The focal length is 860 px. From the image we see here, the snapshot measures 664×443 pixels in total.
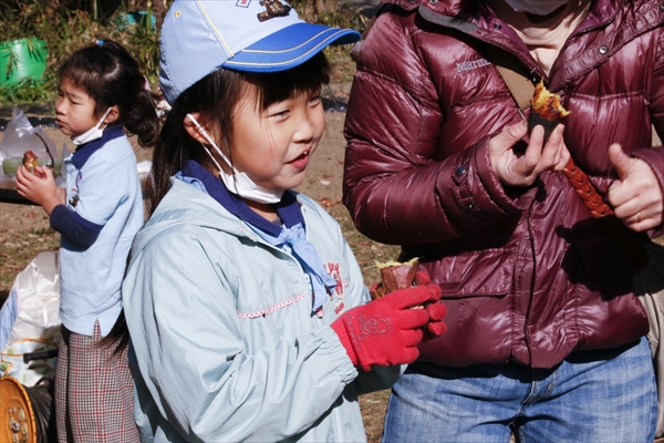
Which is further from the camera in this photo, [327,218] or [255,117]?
[327,218]

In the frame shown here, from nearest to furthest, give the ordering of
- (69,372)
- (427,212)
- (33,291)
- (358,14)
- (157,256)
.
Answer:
(157,256) < (427,212) < (69,372) < (33,291) < (358,14)

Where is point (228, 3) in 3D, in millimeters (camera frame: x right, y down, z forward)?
(-249, -523, 2080)

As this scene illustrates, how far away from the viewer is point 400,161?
2422mm

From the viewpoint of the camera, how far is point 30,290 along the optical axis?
4.66 meters

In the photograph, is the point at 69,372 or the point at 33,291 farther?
the point at 33,291

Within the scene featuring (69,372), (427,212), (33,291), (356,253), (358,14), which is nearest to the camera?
(427,212)

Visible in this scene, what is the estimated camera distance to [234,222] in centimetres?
208

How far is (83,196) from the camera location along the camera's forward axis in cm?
371

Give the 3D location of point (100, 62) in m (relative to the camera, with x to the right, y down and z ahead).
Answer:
(-1.07, -0.73, 4.00)

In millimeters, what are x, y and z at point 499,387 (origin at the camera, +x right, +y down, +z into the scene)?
(475, 469, 2449)

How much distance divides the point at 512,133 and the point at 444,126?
27 centimetres

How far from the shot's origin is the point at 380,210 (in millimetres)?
2387

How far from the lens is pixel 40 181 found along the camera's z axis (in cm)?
390

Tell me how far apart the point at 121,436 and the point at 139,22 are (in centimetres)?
846

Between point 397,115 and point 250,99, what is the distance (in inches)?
18.9

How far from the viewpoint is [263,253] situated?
2.09 meters

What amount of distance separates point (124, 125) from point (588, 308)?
2505 millimetres

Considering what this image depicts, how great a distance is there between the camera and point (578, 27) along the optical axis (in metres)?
2.31

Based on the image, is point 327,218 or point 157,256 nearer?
point 157,256

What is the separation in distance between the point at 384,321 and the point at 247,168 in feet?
1.64

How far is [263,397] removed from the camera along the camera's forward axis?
1.88m

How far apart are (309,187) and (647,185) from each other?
6032mm
